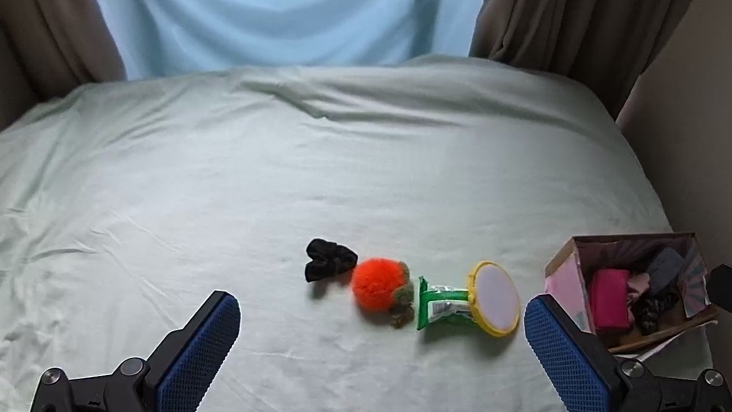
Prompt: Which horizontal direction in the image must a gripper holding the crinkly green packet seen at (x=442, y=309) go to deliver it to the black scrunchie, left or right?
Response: Left.

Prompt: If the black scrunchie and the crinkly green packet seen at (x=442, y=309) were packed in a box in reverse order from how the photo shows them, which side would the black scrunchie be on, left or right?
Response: Right.

